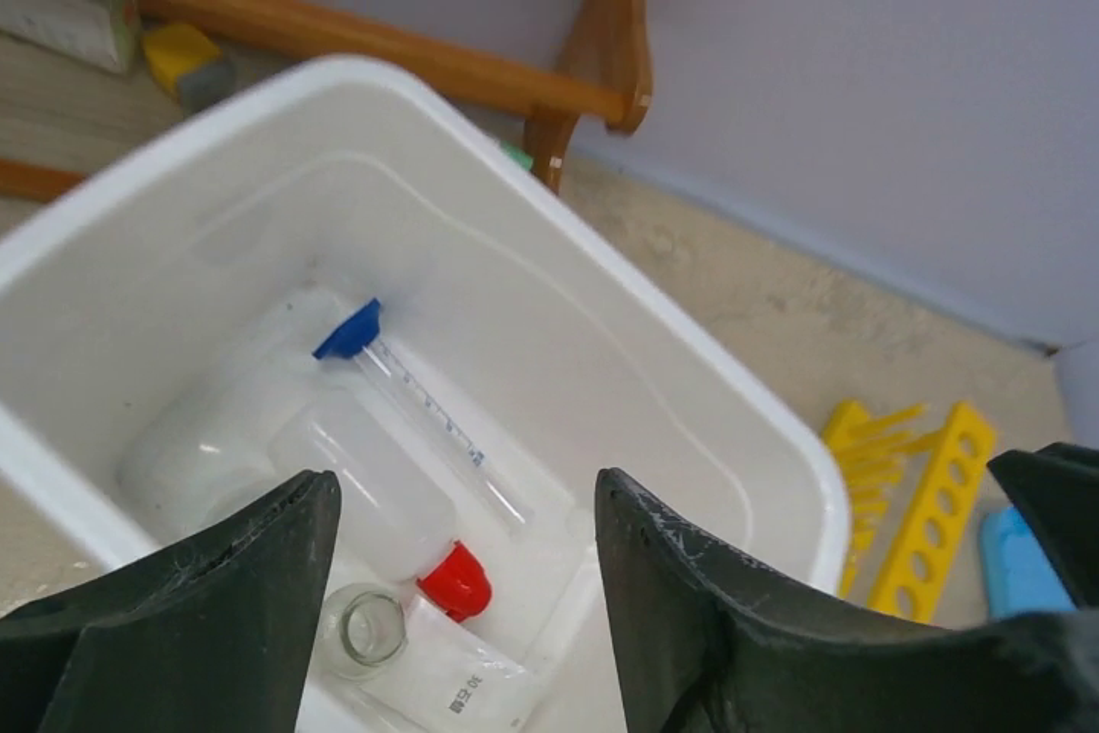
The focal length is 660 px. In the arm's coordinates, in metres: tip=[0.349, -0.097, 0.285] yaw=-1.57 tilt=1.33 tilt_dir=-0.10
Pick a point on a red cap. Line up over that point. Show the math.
Red cap: at (454, 587)
Spot straight below the gripper: (306, 612)
Gap right in the image ~ 0.074 m
Gap up in the image ~ 0.013 m
Image right, in the arm's axes = (cos(yaw), sin(yaw)) = (cos(-1.57), sin(-1.57)) = (0.001, -1.000)
Image up, in the arm's axes = (-sin(yaw), cos(yaw)) = (1.000, 0.001)
Move = gap right * image right + gap up * image up = 0.074 * (0.001, -1.000) + 0.013 * (1.000, 0.001) = (0.013, -0.074) m
New position = tip + move = (0.349, -0.097) + (0.013, -0.074) = (0.362, -0.171) m
Distance to move = sqrt(0.013**2 + (-0.074)**2) = 0.075 m
Lined up already (within 0.02 m)? 0.075 >= 0.02, so no
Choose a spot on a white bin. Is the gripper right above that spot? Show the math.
White bin: at (328, 197)
Spot straight below the gripper: (306, 612)
Gap right in the image ~ -0.028 m, ignoring height (the point only appears right of the landing spot because of the viewpoint)
Gap up in the image ~ 0.202 m
Image right, in the arm's axes = (cos(yaw), sin(yaw)) = (cos(-1.57), sin(-1.57)) = (0.001, -1.000)
Image up, in the arm's axes = (-sin(yaw), cos(yaw)) = (1.000, 0.001)
Move = gap right * image right + gap up * image up = -0.028 * (0.001, -1.000) + 0.202 * (1.000, 0.001) = (0.202, 0.028) m
New position = tip + move = (0.349, -0.097) + (0.202, 0.028) = (0.551, -0.069) m
Distance to move = sqrt(0.202**2 + 0.028**2) = 0.204 m
Lined up (within 0.02 m)? 0.204 >= 0.02, so no
